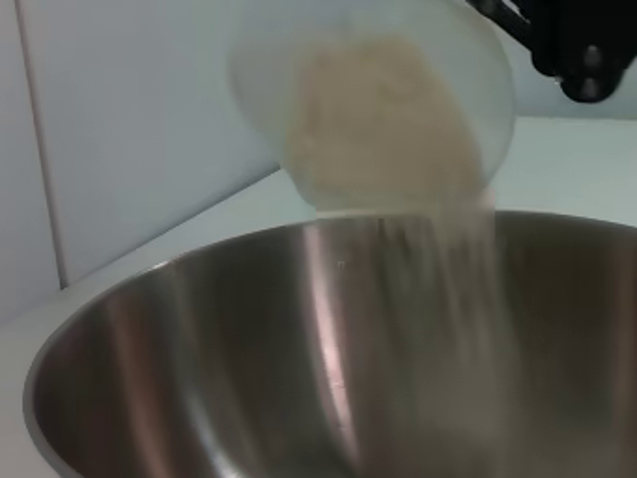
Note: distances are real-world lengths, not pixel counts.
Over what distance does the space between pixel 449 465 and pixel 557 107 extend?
0.55 m

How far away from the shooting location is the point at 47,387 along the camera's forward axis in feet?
1.04

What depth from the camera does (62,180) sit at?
0.63 meters

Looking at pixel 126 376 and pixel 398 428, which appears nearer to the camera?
pixel 126 376

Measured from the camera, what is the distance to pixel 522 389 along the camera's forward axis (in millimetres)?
413

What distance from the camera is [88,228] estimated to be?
0.66 metres

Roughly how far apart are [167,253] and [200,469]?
31.0 cm

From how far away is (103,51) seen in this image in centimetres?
65.0

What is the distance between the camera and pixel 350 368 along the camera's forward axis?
425 millimetres

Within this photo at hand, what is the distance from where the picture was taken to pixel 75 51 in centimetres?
62.8

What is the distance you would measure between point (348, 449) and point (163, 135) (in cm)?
33.9

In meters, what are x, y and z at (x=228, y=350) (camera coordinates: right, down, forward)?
(-0.032, 0.039, 0.404)

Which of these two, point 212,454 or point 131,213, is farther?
point 131,213

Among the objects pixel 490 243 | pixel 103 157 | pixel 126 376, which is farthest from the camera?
pixel 103 157

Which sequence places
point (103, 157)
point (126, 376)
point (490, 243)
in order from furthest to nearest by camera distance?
point (103, 157), point (490, 243), point (126, 376)

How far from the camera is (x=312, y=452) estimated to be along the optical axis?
418 mm

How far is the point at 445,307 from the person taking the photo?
16.66 inches

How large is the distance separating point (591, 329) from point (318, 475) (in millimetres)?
110

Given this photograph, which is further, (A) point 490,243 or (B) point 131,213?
(B) point 131,213

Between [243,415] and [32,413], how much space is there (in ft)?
0.42

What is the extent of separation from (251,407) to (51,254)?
262 mm

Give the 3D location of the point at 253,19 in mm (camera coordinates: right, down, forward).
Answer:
(-46, -154, 790)

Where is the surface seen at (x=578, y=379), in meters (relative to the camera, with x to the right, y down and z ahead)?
(0.089, 0.048, 0.399)
